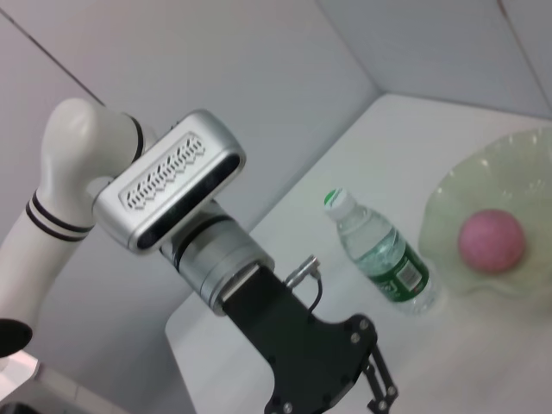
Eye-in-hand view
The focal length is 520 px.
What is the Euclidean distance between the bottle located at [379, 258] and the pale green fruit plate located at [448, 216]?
~11.8 cm
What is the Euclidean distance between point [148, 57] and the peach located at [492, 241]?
~58.0 cm
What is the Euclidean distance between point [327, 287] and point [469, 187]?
~23.4 cm
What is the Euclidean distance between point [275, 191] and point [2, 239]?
~45.8 cm
